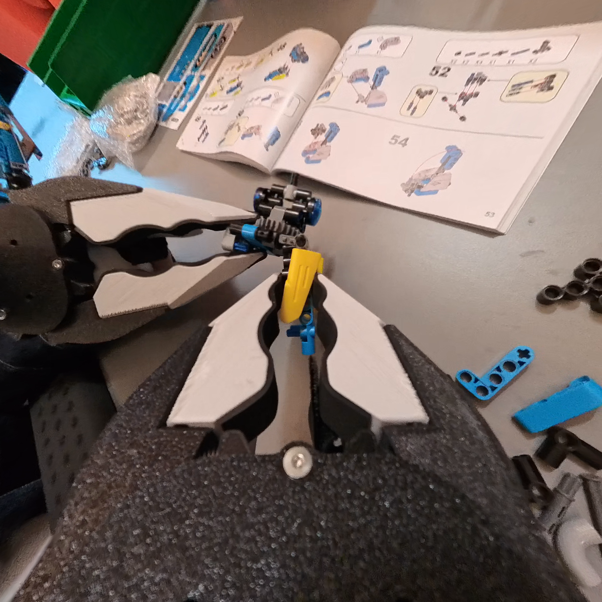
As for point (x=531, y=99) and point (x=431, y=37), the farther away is point (x=431, y=37).
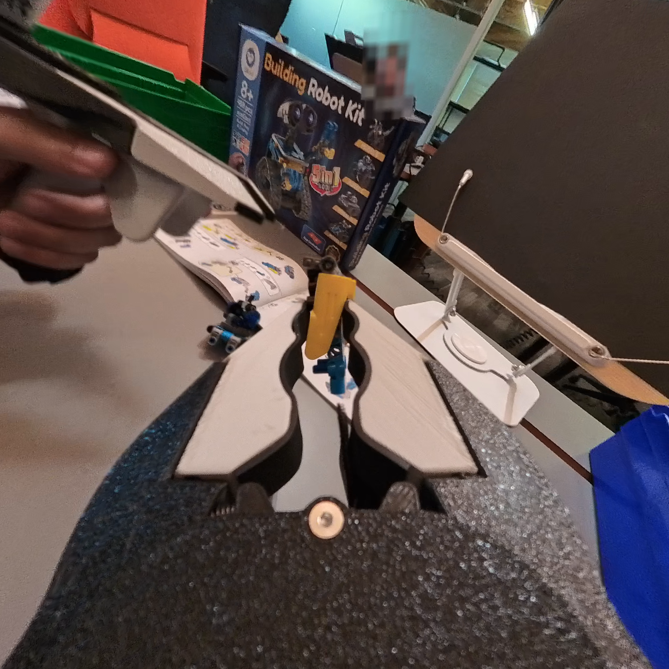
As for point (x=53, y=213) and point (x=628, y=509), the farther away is point (x=628, y=509).
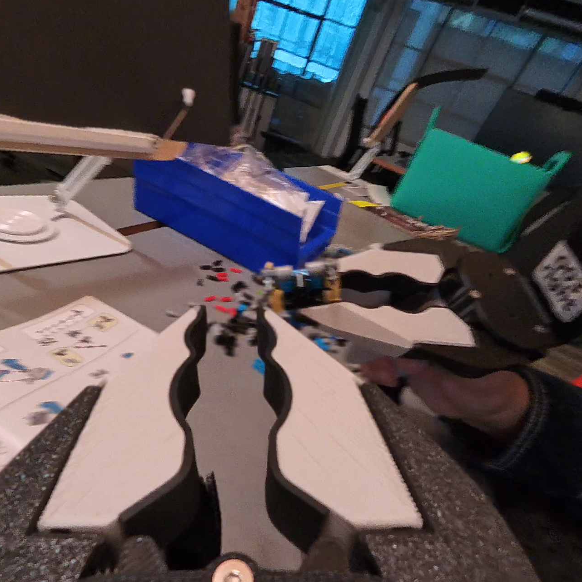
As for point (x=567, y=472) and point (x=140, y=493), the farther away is point (x=567, y=472).
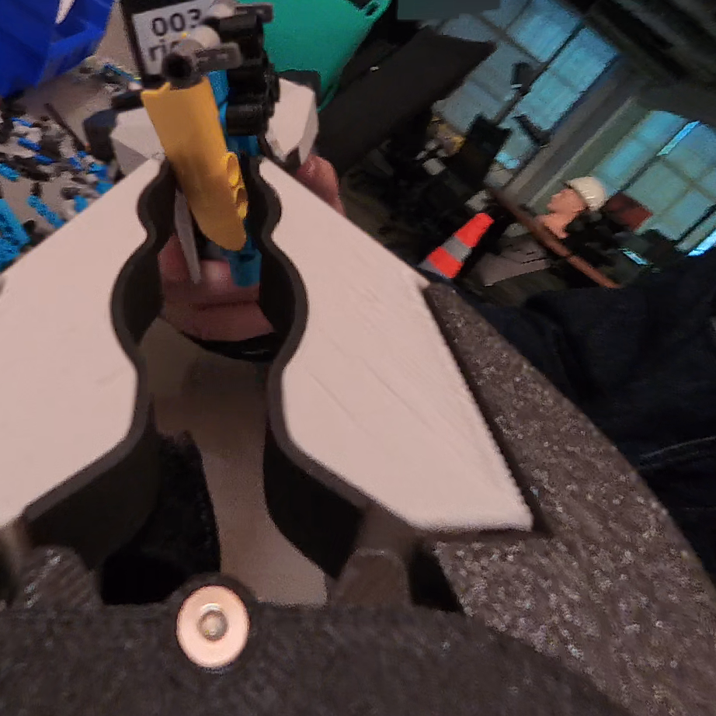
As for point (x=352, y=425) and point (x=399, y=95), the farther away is point (x=399, y=95).
